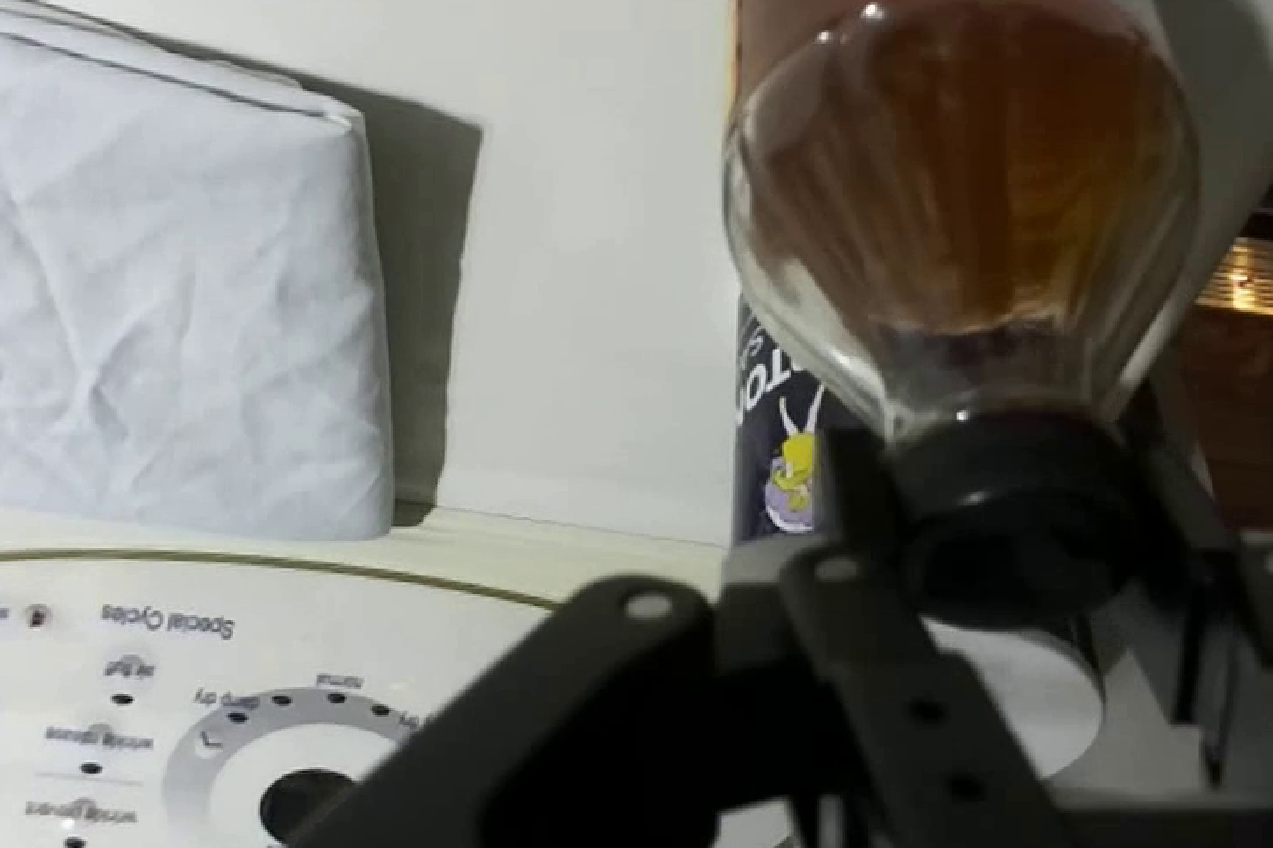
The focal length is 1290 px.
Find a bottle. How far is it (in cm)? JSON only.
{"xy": [961, 174], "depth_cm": 16.6}
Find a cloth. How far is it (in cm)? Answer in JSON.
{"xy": [49, 209], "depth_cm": 31.9}
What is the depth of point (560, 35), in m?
0.315
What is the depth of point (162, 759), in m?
0.419
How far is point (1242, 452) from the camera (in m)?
1.661
